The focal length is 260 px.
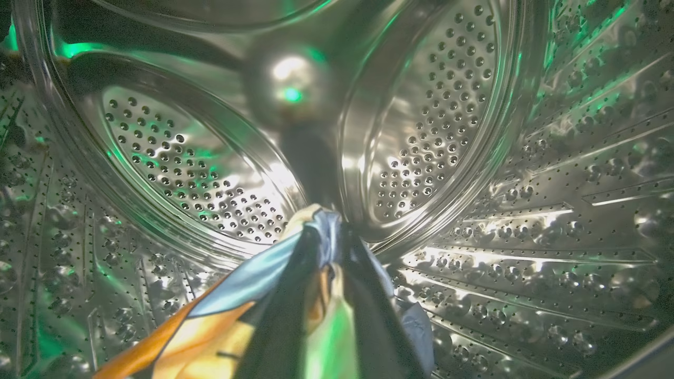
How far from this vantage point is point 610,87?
0.615ft

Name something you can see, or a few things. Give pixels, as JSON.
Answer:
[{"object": "clothes", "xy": [248, 279]}]

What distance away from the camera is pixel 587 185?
200 millimetres

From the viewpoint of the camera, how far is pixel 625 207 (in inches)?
6.66

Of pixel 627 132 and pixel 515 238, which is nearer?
pixel 627 132

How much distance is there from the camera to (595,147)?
198 millimetres

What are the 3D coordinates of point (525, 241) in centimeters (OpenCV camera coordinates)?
(17.5, 5.5, 24.0)

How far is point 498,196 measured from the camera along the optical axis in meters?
0.28

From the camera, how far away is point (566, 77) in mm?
222

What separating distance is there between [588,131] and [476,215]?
13.3 cm

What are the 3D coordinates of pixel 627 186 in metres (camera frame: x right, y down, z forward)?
(0.201, 0.002, 0.171)

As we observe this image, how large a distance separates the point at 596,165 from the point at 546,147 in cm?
4.9

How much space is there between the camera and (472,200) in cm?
30.8

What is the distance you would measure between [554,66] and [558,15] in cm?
4.3

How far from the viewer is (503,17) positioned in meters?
0.24

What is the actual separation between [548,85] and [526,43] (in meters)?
0.04

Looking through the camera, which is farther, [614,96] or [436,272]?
[436,272]
